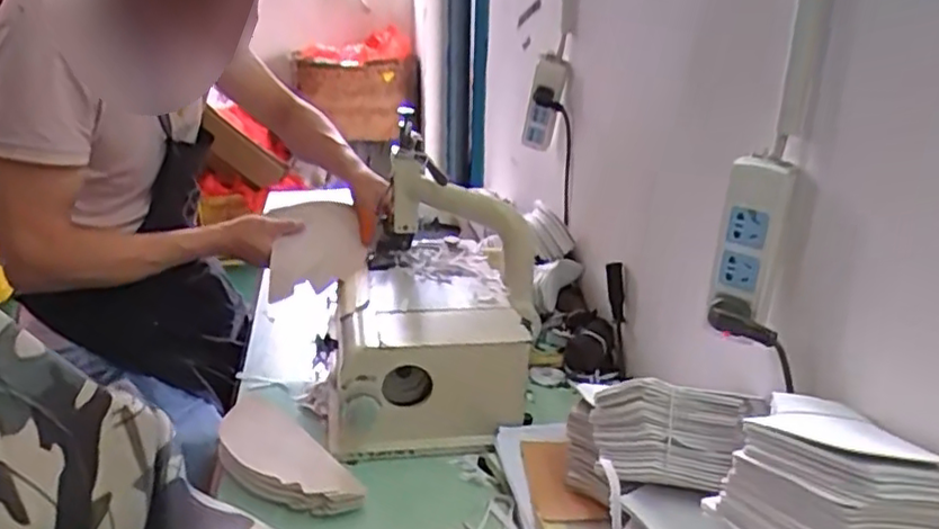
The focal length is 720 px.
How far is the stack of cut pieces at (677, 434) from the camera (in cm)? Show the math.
Edge pixels: (588, 418), (741, 446)
Real span ≈ 14.2 cm
Apparent span = √((741 − 588)² + (446 − 418)²) = 156 px
Depth = focal length × real span ÷ apparent span = 720 × 14.2 ÷ 156 = 65.5 cm
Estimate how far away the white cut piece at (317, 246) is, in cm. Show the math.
Edge pixels: (316, 201), (316, 293)
Real span ≈ 13.1 cm
Apparent span = 293 − 201 = 92 px
Depth = focal length × real span ÷ apparent span = 720 × 13.1 ÷ 92 = 102.5 cm
